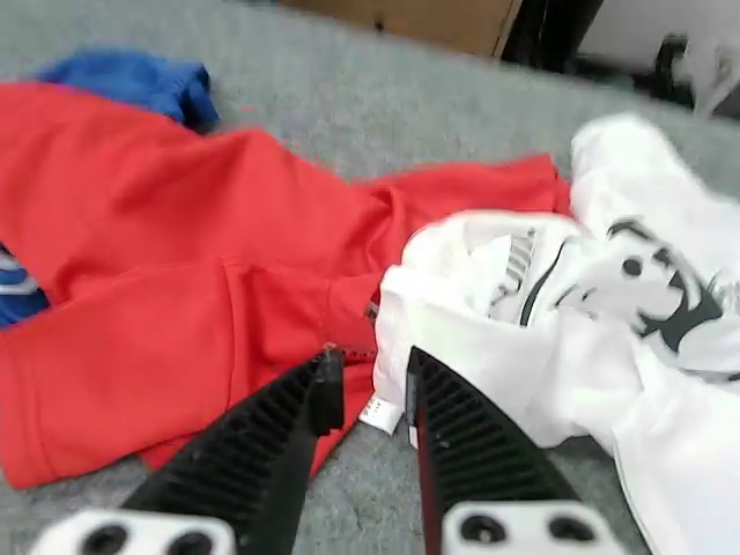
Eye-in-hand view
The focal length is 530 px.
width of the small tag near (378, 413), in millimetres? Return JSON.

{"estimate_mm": 16}

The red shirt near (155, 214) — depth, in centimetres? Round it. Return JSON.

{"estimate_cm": 25}

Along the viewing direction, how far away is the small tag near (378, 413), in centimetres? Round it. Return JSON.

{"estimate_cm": 24}

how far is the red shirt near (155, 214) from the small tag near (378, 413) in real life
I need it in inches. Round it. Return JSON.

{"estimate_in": 5}

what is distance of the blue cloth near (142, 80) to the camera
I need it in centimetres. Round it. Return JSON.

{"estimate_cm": 31}

